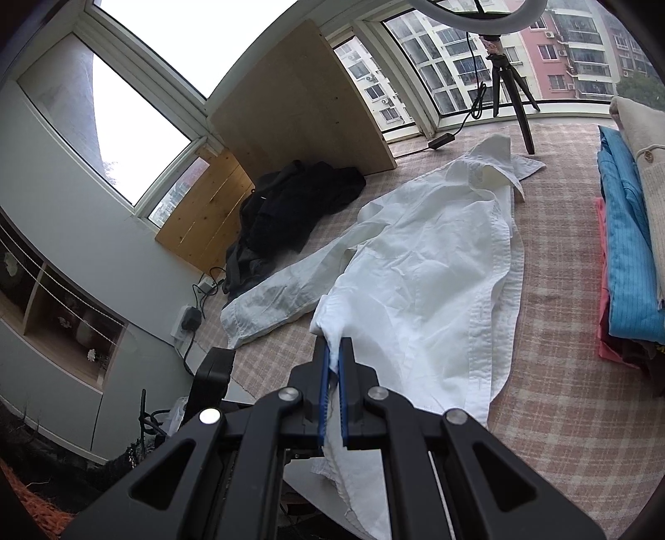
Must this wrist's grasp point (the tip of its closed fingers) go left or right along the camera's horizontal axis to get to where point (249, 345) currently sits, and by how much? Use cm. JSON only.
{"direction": "left", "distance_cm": 17.5}

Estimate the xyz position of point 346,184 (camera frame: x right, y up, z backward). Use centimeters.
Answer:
(3.1, 21.8, -56.9)

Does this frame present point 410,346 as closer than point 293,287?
Yes

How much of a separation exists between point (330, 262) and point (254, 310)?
0.198m

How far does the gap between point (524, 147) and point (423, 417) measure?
50.3cm

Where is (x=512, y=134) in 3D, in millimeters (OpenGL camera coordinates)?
(363, 290, -359)

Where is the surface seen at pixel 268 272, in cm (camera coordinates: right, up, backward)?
(-15.2, 1.2, -59.3)

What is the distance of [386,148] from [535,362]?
1.647 feet

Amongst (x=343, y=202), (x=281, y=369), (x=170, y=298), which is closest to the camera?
(x=281, y=369)

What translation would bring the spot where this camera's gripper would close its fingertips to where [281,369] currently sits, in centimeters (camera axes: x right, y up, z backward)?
(-8.8, -11.7, -27.6)

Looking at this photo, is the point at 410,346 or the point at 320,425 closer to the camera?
the point at 320,425

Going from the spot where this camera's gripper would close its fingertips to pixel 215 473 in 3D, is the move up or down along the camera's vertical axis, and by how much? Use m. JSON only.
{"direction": "down", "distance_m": 0.018}

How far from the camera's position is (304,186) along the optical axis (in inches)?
21.87

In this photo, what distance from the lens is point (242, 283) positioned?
0.600 metres

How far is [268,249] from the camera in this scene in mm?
594

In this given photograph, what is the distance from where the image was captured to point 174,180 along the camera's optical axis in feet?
2.494

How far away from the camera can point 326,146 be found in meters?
0.583

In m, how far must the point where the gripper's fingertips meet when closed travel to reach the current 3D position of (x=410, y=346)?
0.157

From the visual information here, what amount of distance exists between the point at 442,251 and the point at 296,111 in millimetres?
506

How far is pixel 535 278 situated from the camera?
23.0 cm

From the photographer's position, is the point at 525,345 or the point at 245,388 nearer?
the point at 525,345

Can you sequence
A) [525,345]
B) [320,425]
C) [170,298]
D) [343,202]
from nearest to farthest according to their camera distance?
[320,425], [525,345], [343,202], [170,298]

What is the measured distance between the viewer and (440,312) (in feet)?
0.872

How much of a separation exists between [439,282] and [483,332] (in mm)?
84

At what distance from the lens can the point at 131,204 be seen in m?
0.667

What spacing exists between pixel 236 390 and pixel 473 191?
549mm

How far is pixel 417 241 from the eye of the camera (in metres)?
0.337
